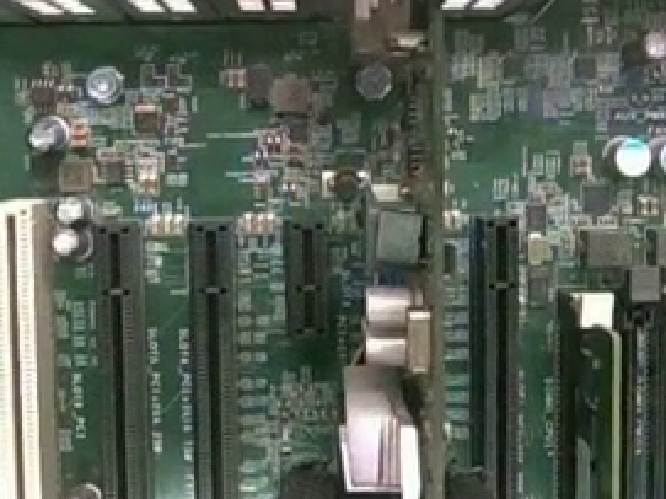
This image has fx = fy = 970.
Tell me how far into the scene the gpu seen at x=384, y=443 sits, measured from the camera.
around 14.0 centimetres
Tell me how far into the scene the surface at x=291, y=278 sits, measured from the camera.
around 20.5 centimetres
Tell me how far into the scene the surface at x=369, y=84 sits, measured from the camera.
around 20.9 centimetres
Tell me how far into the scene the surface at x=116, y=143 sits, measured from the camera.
around 21.0 centimetres
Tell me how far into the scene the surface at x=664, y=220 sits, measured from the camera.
around 21.5 centimetres
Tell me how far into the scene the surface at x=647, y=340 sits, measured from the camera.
around 21.4 centimetres
